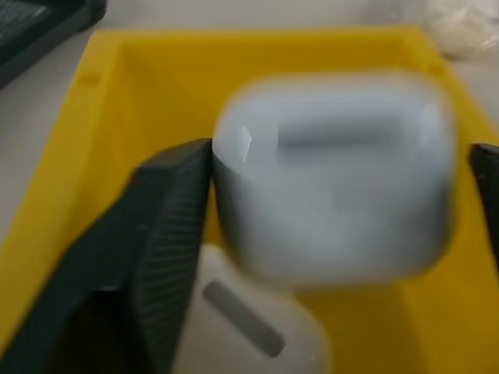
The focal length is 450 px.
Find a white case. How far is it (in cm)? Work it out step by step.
Location: (335, 177)
Opposite edges: (219, 190), (455, 169)
Span in pixels = √((455 − 219)² + (190 − 169)²) = 237 px
True span ≈ 4.8 cm
Distance = focal length × true span ÷ span in pixels = 450 × 4.8 ÷ 237 = 9.1 cm
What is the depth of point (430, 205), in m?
0.089
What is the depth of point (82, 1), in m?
0.360
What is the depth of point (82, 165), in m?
0.127
